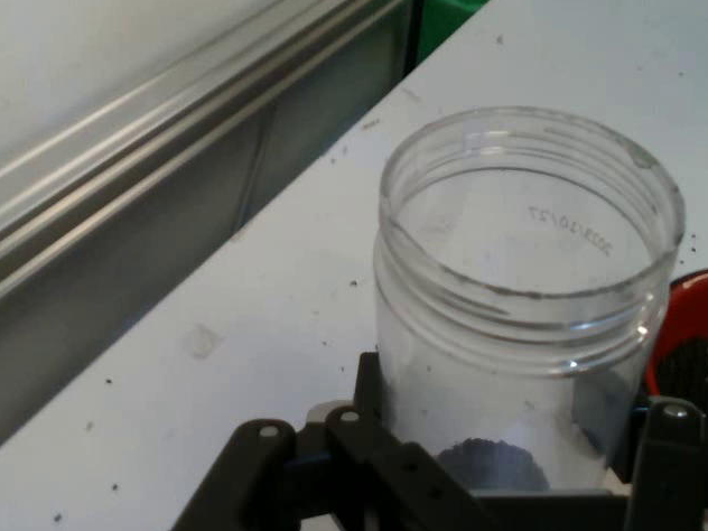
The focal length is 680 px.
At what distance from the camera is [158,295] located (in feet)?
2.56

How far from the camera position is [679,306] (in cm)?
33.7

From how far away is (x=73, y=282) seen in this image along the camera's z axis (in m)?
0.64

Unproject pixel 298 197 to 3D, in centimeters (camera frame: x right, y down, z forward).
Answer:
(-3.8, -4.6, 46.1)

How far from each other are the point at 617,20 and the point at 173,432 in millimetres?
569

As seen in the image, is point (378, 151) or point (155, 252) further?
point (155, 252)

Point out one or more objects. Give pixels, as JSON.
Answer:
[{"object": "jar", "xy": [522, 301]}]

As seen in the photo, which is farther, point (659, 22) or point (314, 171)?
point (659, 22)

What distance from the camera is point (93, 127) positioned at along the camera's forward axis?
0.52 m

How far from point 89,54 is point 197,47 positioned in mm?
97

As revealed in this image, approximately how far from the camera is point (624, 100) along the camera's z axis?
563 mm

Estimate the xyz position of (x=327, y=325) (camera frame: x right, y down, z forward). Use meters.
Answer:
(-0.015, 0.034, 0.387)

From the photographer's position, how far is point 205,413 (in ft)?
1.13

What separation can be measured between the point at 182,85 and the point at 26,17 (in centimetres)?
12.3

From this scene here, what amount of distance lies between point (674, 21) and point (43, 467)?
2.165 feet

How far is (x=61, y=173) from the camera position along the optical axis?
480mm

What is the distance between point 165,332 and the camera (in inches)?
14.92

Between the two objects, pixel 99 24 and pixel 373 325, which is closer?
pixel 373 325
